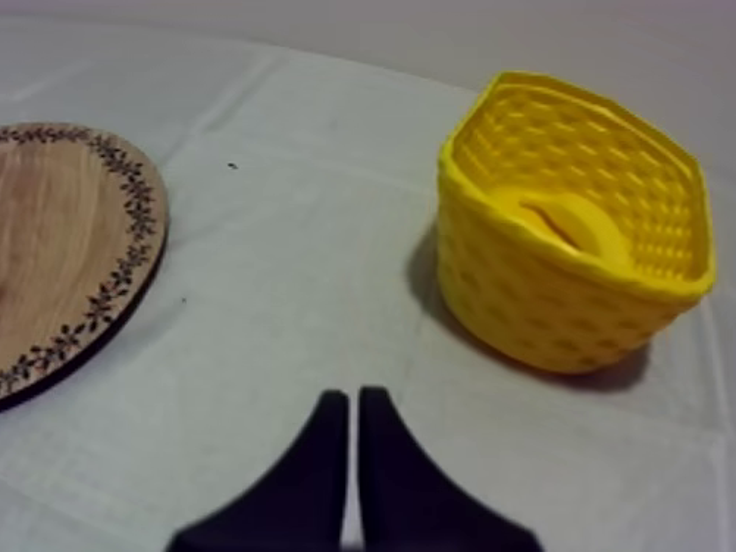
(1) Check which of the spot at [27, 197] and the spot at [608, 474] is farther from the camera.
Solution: The spot at [27, 197].
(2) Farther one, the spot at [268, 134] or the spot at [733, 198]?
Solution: The spot at [733, 198].
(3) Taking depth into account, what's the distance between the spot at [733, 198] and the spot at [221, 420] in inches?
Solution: About 23.6 inches.
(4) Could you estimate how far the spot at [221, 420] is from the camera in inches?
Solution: About 11.6 inches.
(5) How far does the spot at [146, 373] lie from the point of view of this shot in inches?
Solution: About 12.1 inches.
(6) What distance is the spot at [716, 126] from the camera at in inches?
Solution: About 22.2 inches.
